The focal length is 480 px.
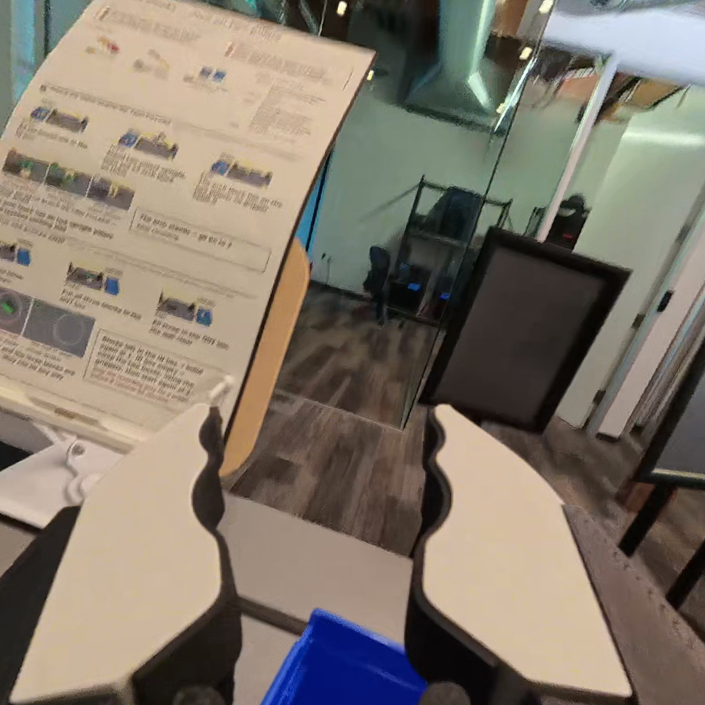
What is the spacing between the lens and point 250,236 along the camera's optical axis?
0.431 m

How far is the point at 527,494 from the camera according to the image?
0.092 m

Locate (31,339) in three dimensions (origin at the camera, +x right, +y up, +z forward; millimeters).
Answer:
(-290, 8, 425)

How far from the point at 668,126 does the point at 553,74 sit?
88.1cm

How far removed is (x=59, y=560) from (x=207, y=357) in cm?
35.4

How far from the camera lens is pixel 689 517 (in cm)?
286.4

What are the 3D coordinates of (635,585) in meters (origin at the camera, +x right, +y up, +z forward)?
(0.044, -0.037, 0.072)

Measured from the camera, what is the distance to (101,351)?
16.54 inches

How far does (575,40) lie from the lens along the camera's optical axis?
349.3cm

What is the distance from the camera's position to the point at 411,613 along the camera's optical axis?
0.070 m

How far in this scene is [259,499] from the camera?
5.916 ft

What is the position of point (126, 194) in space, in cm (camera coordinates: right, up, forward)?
(-20.1, 13.3, 44.4)

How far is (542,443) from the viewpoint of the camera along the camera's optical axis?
346.0cm

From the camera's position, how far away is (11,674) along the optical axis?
5.4 cm

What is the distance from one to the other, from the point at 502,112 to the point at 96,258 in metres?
5.760
